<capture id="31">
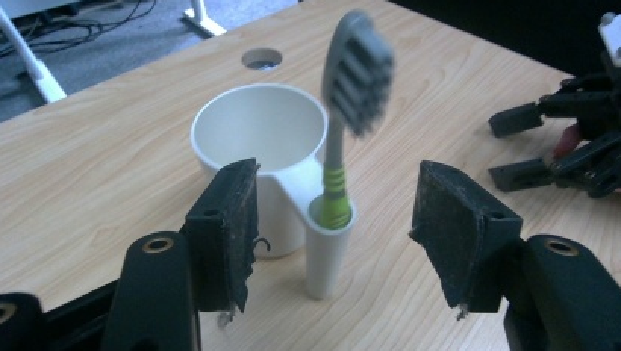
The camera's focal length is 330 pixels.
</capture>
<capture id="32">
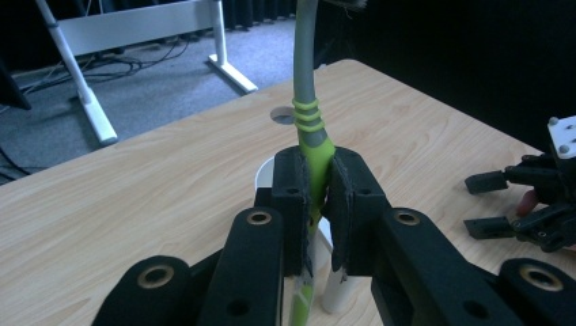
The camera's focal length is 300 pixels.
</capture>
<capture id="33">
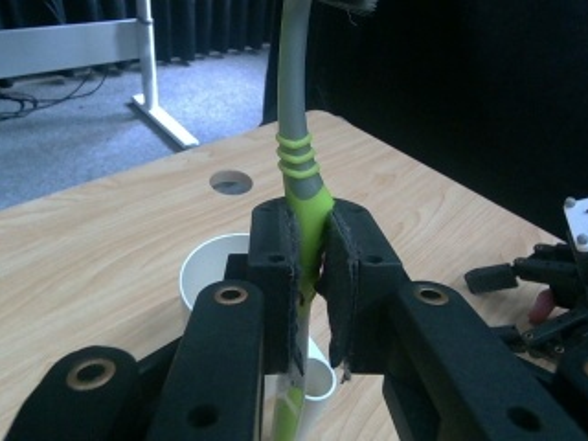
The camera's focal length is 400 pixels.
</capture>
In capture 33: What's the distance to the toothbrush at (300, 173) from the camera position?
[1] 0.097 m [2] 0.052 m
1
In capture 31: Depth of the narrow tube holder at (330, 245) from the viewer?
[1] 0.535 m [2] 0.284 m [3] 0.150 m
3
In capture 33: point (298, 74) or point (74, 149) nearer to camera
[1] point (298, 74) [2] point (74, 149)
1
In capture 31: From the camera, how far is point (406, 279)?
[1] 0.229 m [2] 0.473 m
1
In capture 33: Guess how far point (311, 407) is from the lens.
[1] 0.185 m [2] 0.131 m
1
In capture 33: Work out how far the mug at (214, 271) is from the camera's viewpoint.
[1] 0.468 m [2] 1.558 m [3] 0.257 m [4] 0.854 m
3
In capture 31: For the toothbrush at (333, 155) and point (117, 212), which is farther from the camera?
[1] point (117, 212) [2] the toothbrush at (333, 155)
1
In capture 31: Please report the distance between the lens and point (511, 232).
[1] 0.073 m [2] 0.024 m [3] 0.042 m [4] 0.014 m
1
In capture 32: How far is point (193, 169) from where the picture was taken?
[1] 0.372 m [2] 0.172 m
1
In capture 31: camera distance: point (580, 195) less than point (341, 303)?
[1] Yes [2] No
2
